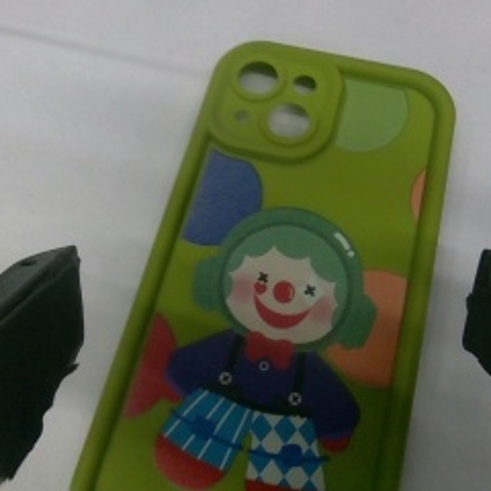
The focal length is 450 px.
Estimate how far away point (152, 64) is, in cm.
15.8
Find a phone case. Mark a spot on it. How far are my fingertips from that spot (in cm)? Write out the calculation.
Where the fingertips would meet: at (263, 279), depth ≈ 11.2 cm
Phone case: at (256, 399), depth ≈ 11.3 cm
Forward = object depth - fingertip depth = 11.3 - 11.2 = 0.1 cm
Right of the fingertips ≈ -0.2 cm
Down from the fingertips ≈ 3.1 cm
Total distance = √(forward² + right² + down²) = √(0.1² + (-0.2)² + 3.1²) = 3.1 cm
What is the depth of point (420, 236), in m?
0.124
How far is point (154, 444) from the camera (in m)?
0.111
